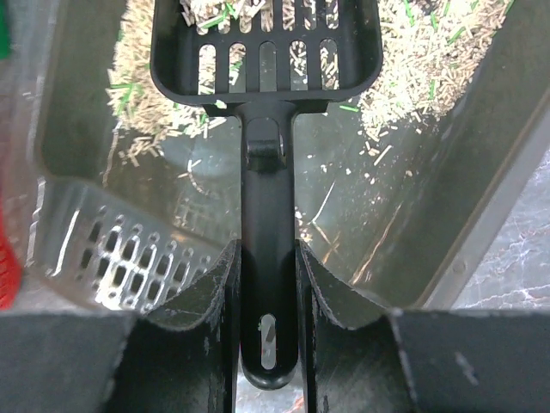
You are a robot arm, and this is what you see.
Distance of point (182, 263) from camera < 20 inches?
yes
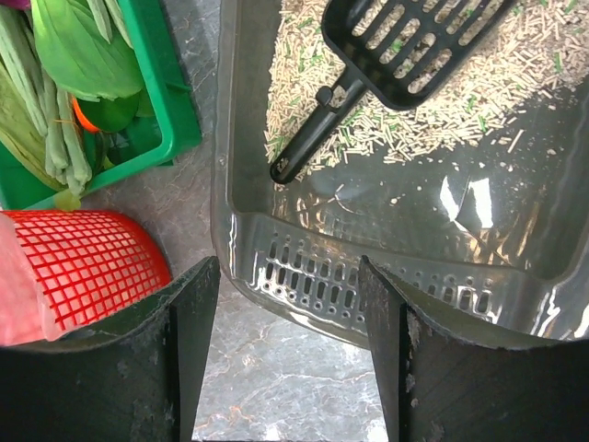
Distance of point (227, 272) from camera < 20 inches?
yes
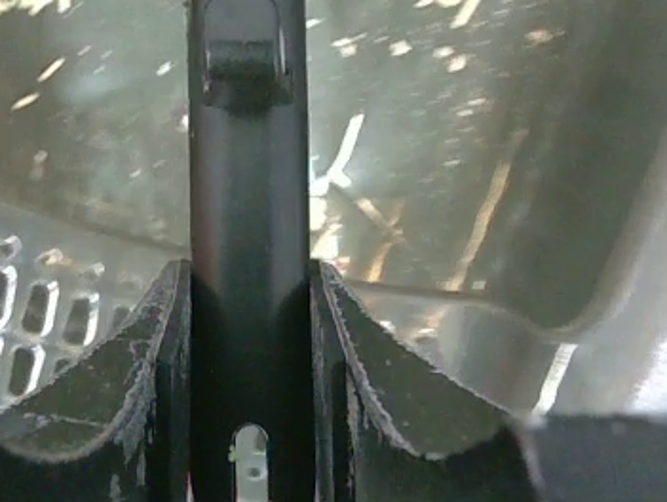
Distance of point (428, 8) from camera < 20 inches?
yes
